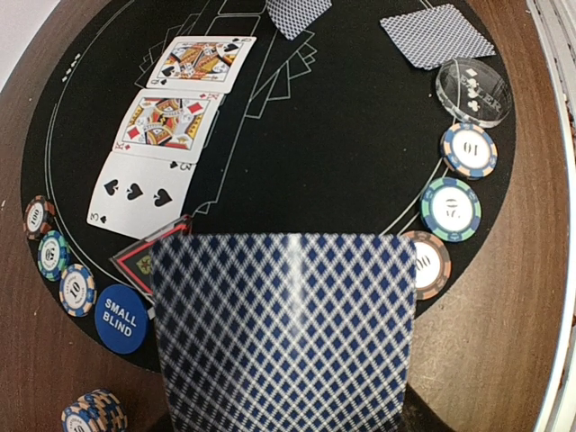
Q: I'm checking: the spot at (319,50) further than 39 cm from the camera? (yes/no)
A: no
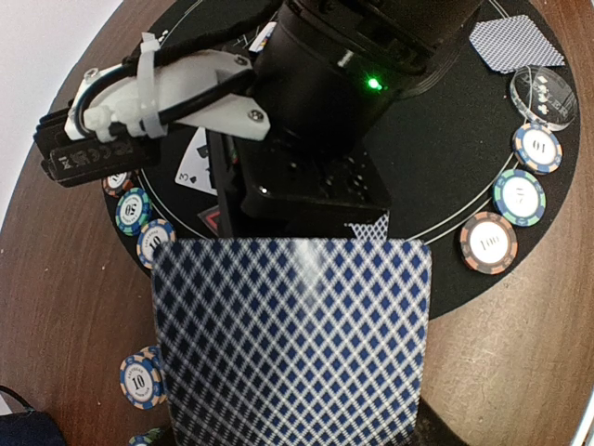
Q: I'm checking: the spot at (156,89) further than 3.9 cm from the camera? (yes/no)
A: yes
